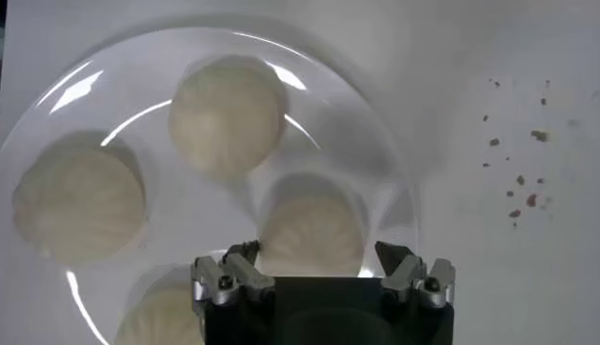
Question: Next, the distance between the plate @ column 195, row 203 and the spot at pixel column 260, row 146.
A: 136mm
B: 76mm
C: 24mm
D: 43mm
Answer: B

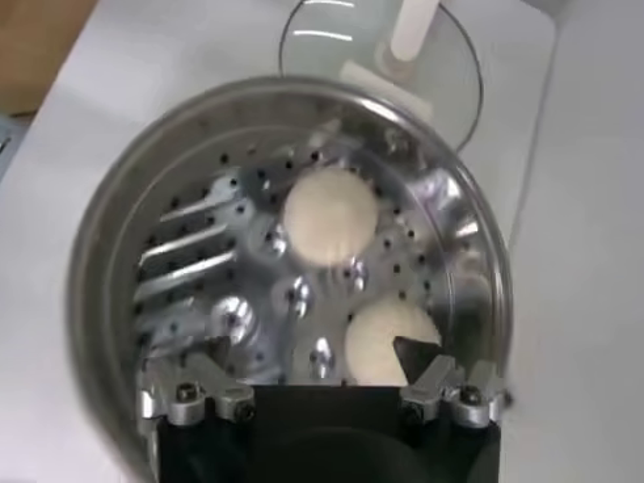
Question: Next, the distance between the tray @ column 331, row 218 and the spot at pixel column 12, row 355.
A: 364mm
B: 179mm
C: 88mm
D: 43mm
Answer: A

